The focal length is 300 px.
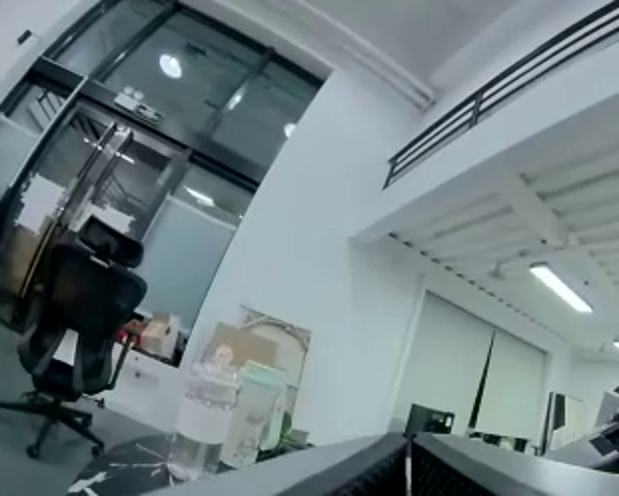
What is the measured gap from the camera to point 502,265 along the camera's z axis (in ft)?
9.46

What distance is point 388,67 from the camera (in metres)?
3.83

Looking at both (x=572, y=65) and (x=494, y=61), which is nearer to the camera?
(x=572, y=65)

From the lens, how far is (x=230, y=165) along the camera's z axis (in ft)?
12.10

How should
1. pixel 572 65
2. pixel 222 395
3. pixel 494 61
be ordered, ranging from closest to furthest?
pixel 222 395, pixel 572 65, pixel 494 61

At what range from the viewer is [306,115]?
150.34 inches

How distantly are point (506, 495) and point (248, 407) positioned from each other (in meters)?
0.54

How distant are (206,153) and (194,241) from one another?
1040 mm

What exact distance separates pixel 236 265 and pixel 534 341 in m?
4.81

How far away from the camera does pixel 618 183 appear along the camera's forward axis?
1391 mm

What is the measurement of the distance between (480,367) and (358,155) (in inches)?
141.05

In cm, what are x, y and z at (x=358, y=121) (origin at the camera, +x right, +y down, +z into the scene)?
(58.6, -171.4, 395.7)

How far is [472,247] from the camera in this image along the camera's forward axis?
306.0 cm

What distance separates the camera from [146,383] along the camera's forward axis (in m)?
2.44

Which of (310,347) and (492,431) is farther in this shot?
(492,431)

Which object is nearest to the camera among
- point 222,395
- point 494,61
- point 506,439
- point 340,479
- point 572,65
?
point 340,479

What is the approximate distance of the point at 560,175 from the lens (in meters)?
1.68

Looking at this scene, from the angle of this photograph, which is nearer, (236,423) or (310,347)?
(236,423)

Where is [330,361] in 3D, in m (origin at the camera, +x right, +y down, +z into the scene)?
(0.191, 1.239, 3.214)

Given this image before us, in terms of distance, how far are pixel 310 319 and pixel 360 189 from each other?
1692 millimetres

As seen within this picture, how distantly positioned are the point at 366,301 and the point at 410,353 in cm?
96.5

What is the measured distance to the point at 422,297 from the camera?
3647mm

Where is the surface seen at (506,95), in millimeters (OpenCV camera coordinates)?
(1525, -1349, 2047)
